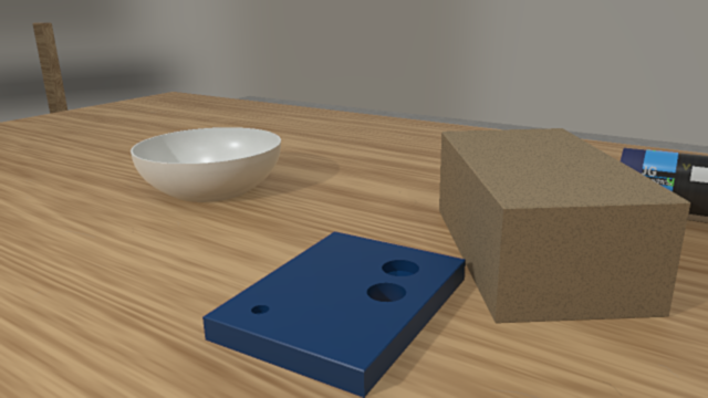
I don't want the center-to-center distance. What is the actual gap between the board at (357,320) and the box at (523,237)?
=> 0.5 cm
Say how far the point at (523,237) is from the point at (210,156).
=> 34.3 cm
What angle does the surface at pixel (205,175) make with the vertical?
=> 14 deg
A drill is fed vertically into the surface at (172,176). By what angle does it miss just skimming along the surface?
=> 15 deg
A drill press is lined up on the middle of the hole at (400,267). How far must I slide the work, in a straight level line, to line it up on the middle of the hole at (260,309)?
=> 8.2 cm
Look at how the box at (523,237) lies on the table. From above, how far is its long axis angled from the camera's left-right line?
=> 88 deg
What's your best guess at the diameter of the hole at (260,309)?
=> 0.9 cm
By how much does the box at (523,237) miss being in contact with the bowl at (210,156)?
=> 13.5 cm
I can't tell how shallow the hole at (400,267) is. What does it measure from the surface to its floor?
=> 0.7 cm
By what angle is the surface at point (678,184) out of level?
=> 70 deg
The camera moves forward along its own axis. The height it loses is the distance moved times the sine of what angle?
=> 20 deg
